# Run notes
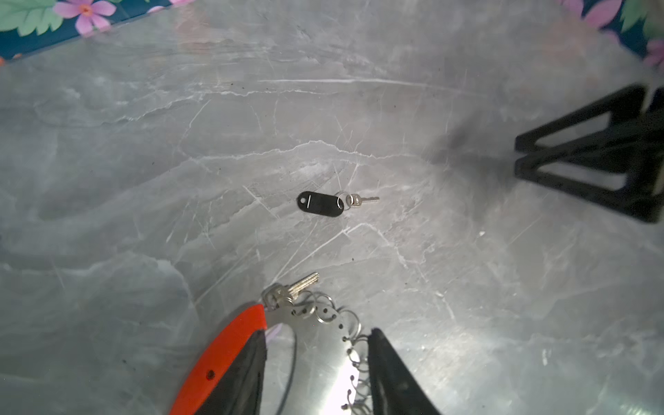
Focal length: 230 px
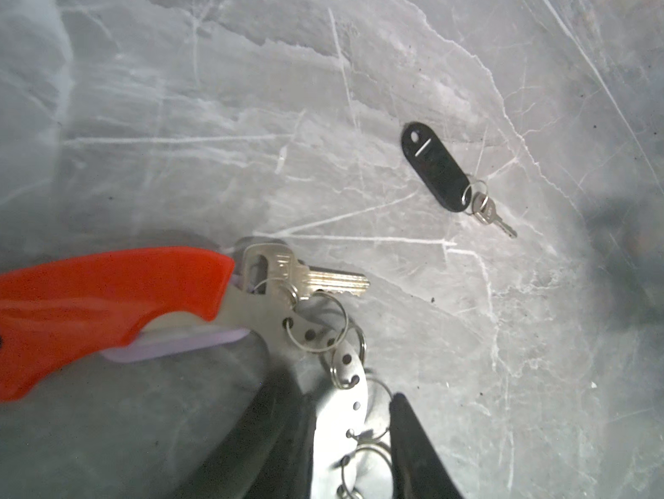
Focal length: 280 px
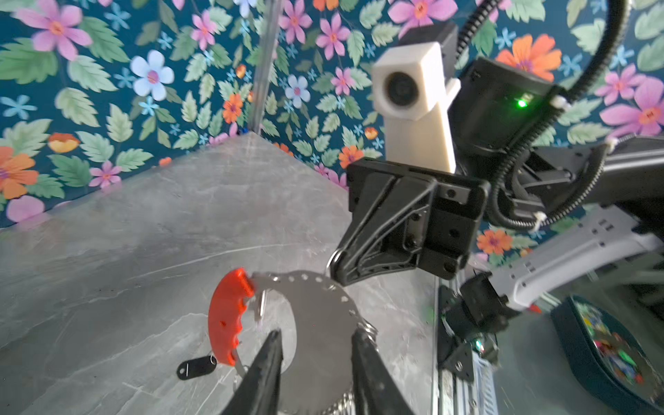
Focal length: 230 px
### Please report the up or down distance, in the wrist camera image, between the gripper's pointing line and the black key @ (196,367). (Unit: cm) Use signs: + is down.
24.0

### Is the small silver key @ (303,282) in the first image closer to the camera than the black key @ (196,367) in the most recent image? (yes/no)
yes

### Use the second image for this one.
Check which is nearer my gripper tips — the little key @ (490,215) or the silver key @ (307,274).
silver key

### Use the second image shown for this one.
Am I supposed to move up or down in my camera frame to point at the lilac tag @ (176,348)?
up

